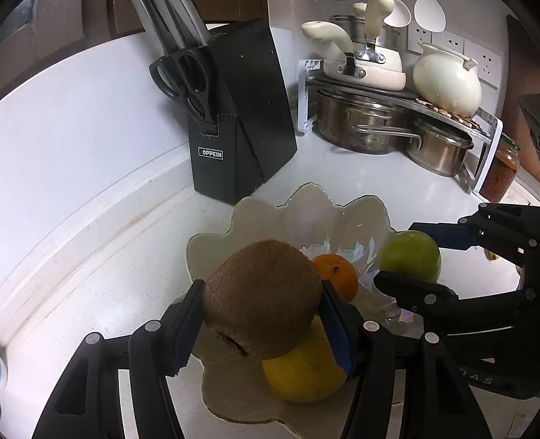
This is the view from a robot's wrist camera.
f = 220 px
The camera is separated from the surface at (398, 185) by 31.6 centimetres.
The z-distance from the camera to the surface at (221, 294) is 8.5 centimetres.
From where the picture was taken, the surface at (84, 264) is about 21.3 centimetres away.
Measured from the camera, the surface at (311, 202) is 19.9 centimetres away.
